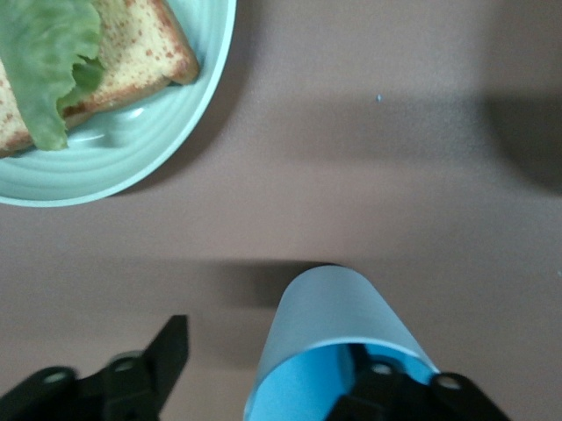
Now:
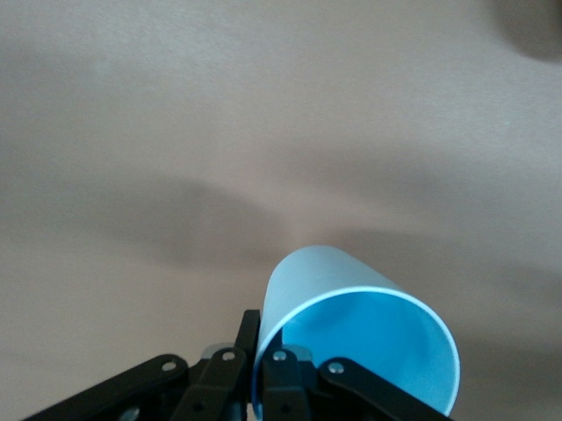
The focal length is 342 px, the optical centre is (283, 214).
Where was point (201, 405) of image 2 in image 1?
on the gripper
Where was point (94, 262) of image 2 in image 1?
out of view
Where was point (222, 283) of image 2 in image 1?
out of view
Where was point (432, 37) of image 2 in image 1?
[436, 205]
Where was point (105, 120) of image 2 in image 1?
[88, 365]
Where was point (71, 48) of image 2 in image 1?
[35, 307]
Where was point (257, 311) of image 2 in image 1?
on the gripper
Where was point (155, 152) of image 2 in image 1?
hidden
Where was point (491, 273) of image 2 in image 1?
out of view
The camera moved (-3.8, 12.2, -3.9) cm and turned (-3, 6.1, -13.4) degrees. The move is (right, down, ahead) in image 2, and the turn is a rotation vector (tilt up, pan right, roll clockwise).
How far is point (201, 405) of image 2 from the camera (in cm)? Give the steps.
Same point in image 1: it moves with the camera, so can't triangulate
Depth by eye: about 8.6 cm
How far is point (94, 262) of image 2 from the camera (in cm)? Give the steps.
Same point in image 1: out of view, so can't triangulate
Depth by eye: about 28.7 cm
